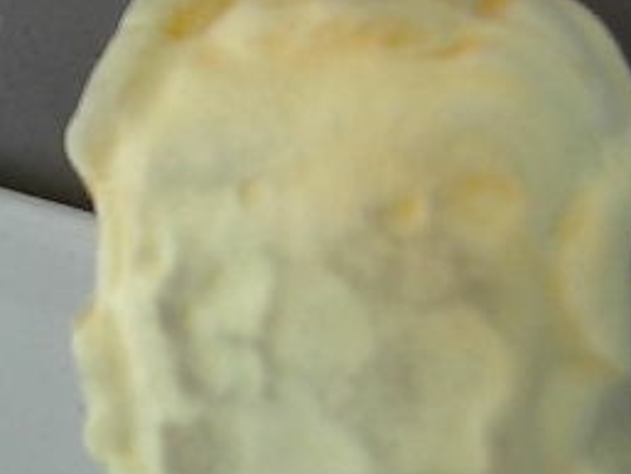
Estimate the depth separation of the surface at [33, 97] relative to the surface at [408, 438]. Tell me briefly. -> 0.049 meters behind.
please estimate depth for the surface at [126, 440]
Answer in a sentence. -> The depth is 0.136 meters.
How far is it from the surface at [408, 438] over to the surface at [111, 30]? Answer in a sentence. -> I get 0.081 meters.
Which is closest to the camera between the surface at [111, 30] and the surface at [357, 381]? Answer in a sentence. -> The surface at [357, 381] is closer to the camera.
